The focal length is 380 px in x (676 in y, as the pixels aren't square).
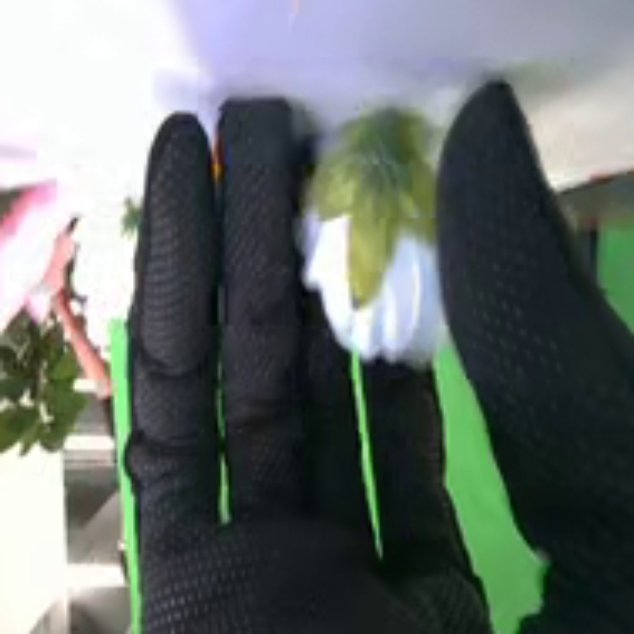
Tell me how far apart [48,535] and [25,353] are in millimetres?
1043

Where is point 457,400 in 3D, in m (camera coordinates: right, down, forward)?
(0.470, 0.158, 1.276)

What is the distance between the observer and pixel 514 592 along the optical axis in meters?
1.342

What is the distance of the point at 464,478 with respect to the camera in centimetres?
130.2

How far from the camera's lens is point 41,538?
9.360ft

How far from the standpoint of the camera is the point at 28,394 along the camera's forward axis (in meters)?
2.348

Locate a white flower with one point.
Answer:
(387,293)

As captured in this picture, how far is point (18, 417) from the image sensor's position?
2.288m

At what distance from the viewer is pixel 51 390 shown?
7.964 ft

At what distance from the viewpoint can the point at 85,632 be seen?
9.928 feet

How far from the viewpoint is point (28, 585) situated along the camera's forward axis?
273.4 centimetres

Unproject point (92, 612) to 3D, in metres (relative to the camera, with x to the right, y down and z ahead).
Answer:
(-1.845, 1.362, 3.029)
